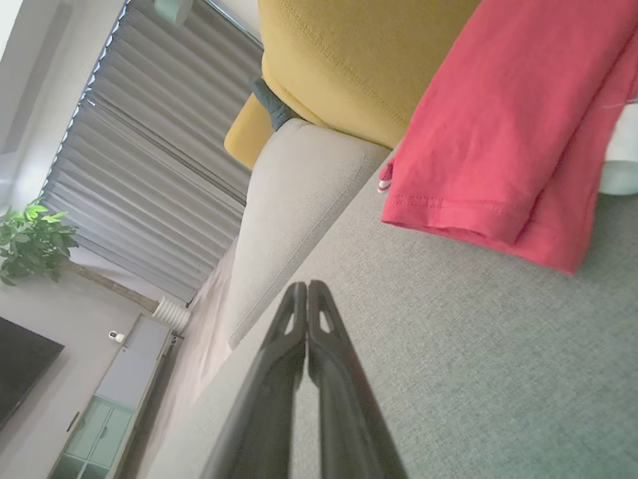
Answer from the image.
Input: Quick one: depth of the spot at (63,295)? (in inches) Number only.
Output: 118.6
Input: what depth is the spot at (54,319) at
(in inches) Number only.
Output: 108.7
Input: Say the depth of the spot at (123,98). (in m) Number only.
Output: 3.328
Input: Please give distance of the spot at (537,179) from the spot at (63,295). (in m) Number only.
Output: 3.897
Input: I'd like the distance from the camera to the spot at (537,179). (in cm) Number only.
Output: 15.3
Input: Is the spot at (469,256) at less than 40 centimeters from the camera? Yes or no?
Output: Yes.
